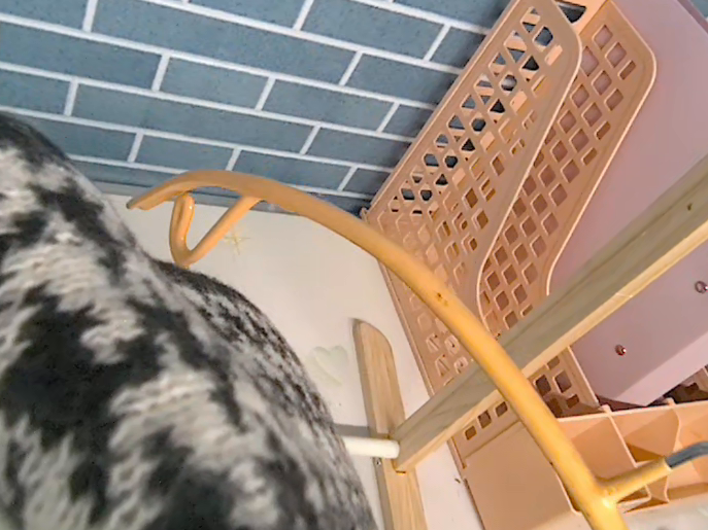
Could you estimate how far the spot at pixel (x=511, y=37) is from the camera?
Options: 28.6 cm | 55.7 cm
55.7 cm
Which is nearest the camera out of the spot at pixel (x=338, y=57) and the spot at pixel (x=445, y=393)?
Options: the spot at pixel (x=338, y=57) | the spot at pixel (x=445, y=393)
the spot at pixel (x=445, y=393)
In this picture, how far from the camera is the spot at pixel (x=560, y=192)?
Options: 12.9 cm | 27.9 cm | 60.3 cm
60.3 cm
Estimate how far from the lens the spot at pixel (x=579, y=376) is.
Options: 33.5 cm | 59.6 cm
59.6 cm
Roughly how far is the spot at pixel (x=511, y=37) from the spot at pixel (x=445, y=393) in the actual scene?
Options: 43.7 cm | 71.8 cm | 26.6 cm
26.6 cm
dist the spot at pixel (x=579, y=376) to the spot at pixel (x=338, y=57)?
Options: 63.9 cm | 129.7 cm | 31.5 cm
31.5 cm
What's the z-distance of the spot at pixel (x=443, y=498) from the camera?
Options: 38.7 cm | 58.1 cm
58.1 cm
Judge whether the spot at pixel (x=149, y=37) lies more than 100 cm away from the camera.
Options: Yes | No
No
